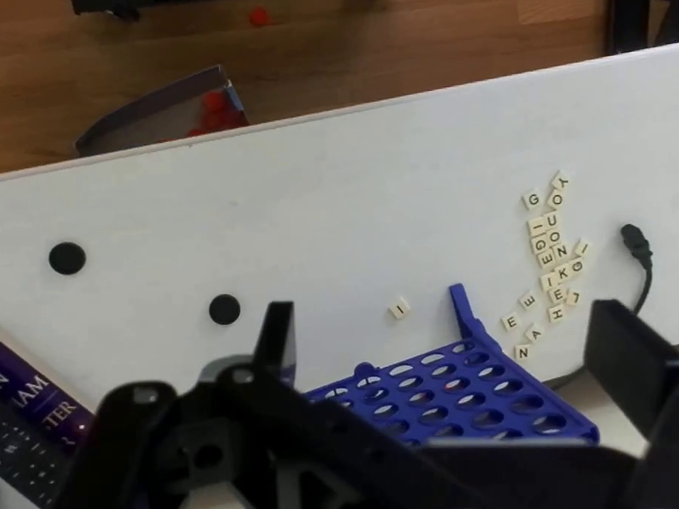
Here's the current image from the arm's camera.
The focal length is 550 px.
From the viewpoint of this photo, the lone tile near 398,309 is 0.611 m away.
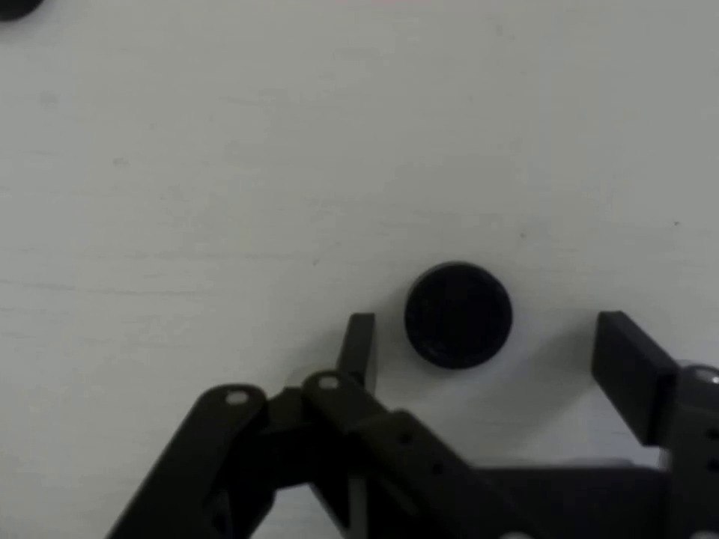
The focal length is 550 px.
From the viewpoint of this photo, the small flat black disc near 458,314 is 0.161 m away.
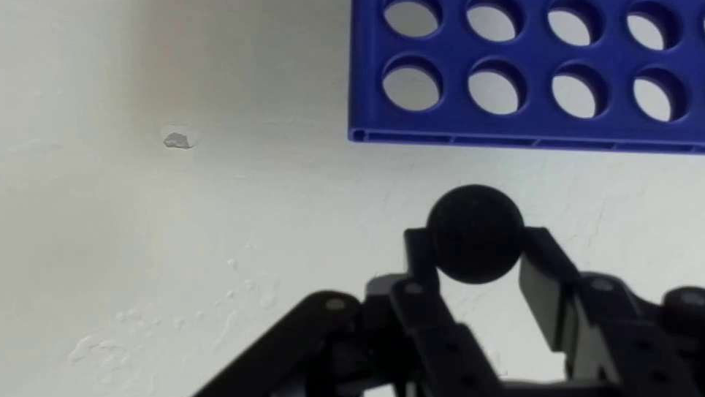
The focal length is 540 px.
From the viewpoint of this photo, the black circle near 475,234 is 0.165 m away.
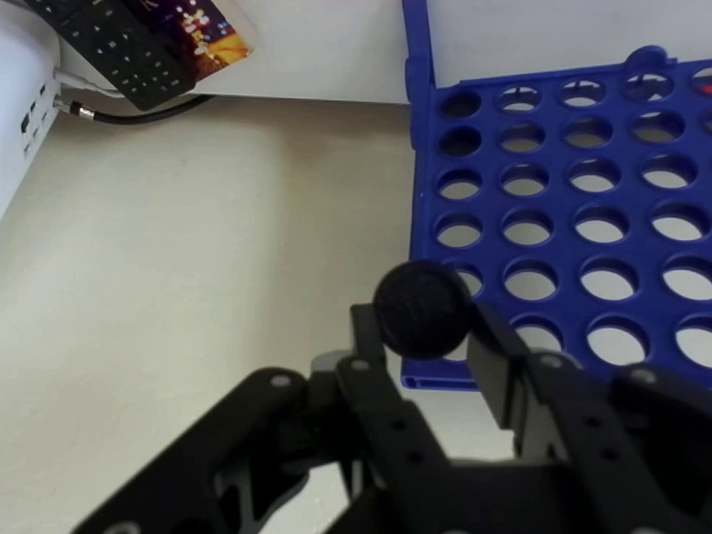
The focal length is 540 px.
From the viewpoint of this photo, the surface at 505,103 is 0.343 m away.
